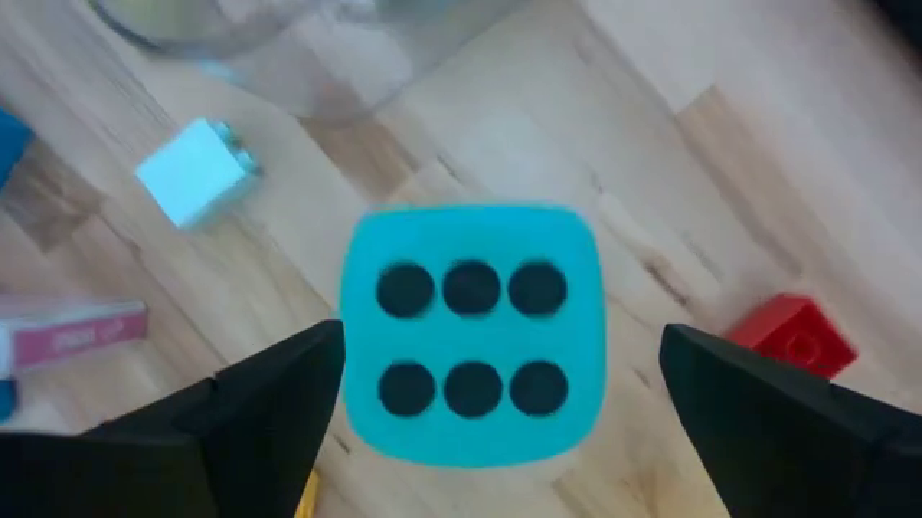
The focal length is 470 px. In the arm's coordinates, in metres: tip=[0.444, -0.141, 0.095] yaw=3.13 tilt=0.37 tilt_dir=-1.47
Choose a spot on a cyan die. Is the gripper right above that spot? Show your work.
Cyan die: pixel (473, 334)
Where the gripper would land: (502, 327)
Error right in the picture ≈ -0.008 m
Error up in the picture ≈ -0.002 m
Picture right, in the arm's axes = (cos(yaw), sin(yaw)) = (cos(3.13), sin(3.13)) = (-1.000, 0.012)
Picture up, in the arm's axes = (-sin(yaw), cos(yaw)) = (-0.012, -1.000)
Move = error right * picture right + error up * picture up = -0.008 * (-1.000, 0.012) + (-0.002) * (-0.012, -1.000) = (0.008, 0.002) m
New position = tip + move = (0.444, -0.141) + (0.008, 0.002) = (0.452, -0.139) m
Distance to move = sqrt(0.008^2 + 0.002^2) = 0.008 m
Lined up (within 0.02 m)? 0.008 < 0.02, so yes
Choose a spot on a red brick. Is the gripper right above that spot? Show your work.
Red brick: pixel (788, 334)
Where the gripper would land: (502, 327)
Error right in the picture ≈ 0.120 m
Error up in the picture ≈ -0.011 m
Picture right, in the arm's axes = (cos(yaw), sin(yaw)) = (cos(3.13), sin(3.13)) = (-1.000, 0.012)
Picture up, in the arm's axes = (-sin(yaw), cos(yaw)) = (-0.012, -1.000)
Move = error right * picture right + error up * picture up = 0.120 * (-1.000, 0.012) + (-0.011) * (-0.012, -1.000) = (-0.120, 0.012) m
New position = tip + move = (0.444, -0.141) + (-0.120, 0.012) = (0.324, -0.129) m
Distance to move = sqrt((-0.120)^2 + 0.012^2) = 0.121 m
Lined up (within 0.02 m)? 0.121 >= 0.02, so no
